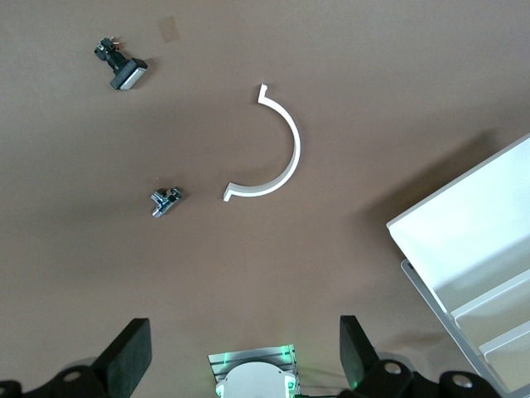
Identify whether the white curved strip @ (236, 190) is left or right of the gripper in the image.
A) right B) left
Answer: B
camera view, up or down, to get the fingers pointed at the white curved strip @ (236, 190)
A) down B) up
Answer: B
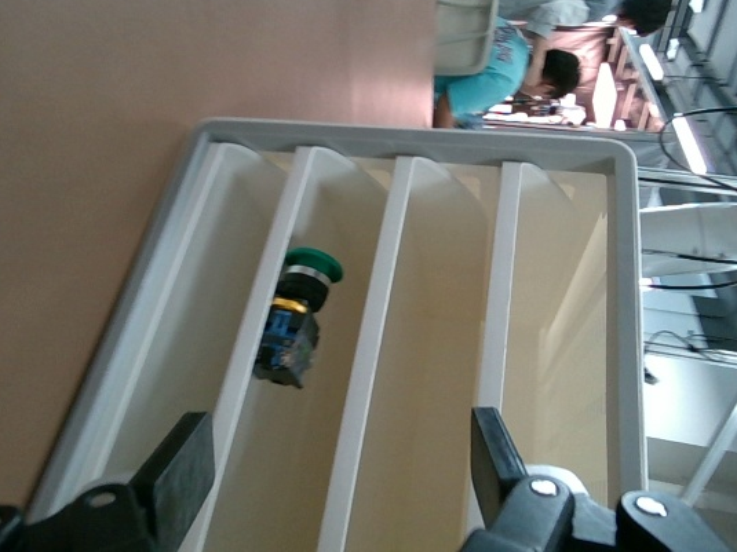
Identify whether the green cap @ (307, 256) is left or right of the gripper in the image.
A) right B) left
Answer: B
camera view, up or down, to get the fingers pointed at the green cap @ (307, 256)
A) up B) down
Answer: A
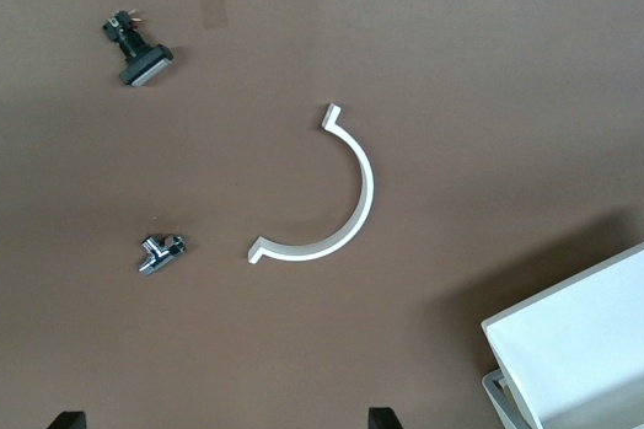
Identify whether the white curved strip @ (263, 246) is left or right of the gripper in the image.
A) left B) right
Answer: B
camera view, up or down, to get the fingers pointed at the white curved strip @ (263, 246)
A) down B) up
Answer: B
